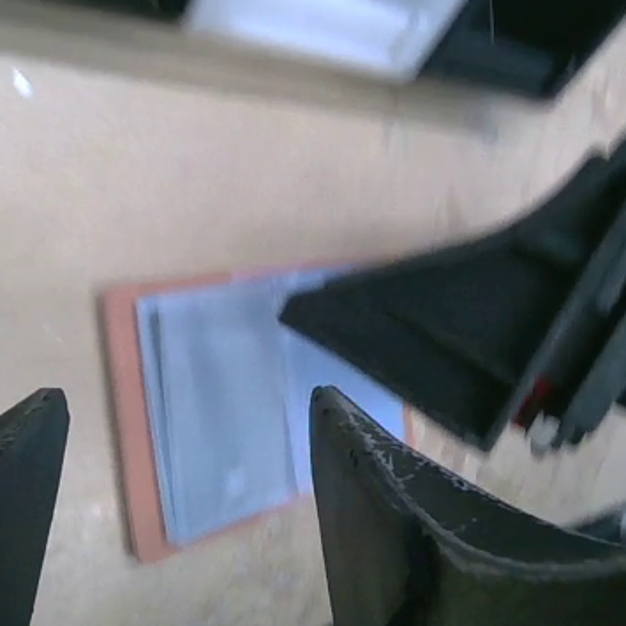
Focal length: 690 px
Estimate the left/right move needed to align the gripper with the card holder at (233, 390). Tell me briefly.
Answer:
Looks like 13 millimetres right.
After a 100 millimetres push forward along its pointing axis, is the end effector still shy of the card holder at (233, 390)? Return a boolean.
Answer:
False
